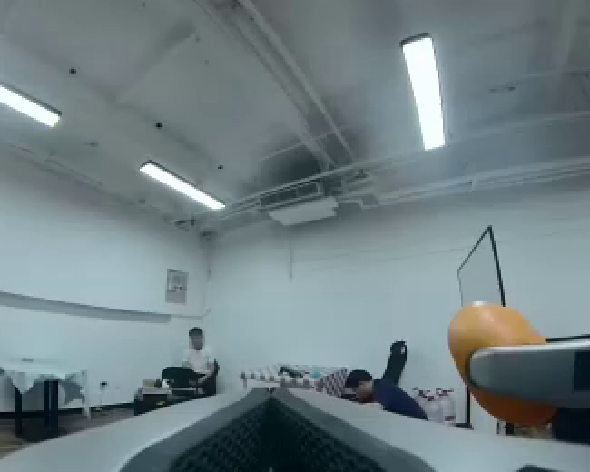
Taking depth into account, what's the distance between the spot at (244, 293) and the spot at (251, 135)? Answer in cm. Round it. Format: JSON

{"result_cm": 267}

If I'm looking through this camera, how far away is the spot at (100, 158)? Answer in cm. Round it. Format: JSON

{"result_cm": 324}

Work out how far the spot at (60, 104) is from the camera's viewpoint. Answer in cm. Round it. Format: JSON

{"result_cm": 228}

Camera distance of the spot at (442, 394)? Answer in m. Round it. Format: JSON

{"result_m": 2.93}

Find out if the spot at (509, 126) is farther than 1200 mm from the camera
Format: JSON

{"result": true}

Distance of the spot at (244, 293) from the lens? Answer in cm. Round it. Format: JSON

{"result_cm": 468}

